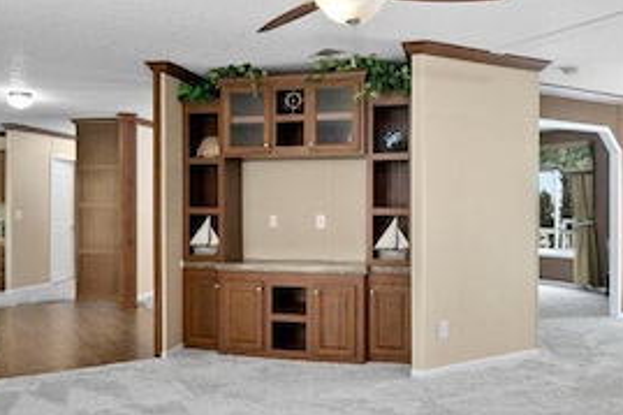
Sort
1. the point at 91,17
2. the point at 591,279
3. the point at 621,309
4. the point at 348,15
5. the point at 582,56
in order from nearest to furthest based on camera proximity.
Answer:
1. the point at 348,15
2. the point at 91,17
3. the point at 582,56
4. the point at 621,309
5. the point at 591,279

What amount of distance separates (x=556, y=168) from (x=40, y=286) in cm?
838

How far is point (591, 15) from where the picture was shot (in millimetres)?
4141

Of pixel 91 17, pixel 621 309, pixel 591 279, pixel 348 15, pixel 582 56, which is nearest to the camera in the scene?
pixel 348 15

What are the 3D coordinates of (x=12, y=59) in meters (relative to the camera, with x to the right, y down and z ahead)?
(-2.49, -1.23, 5.27)

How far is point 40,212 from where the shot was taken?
9782mm

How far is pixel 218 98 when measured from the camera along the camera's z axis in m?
5.81

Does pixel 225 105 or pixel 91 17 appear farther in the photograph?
pixel 225 105

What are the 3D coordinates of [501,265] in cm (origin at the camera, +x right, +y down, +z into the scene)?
(159, 49, 539)

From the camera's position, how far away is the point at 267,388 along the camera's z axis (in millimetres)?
4588

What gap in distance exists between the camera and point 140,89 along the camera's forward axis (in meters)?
6.65

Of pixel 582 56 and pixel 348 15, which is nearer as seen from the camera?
pixel 348 15

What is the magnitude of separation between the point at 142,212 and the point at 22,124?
7.63ft

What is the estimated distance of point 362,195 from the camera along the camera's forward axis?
5751 mm

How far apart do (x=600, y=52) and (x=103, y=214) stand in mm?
6492

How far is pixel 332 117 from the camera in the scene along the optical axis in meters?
5.49

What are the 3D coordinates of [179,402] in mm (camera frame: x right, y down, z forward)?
(-885, 1300, 4250)

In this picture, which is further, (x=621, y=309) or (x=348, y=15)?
(x=621, y=309)

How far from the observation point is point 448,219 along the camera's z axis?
505cm

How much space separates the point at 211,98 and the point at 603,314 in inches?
213

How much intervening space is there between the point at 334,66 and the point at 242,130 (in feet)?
3.33

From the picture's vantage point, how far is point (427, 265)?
496cm

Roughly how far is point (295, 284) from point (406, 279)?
0.94 metres
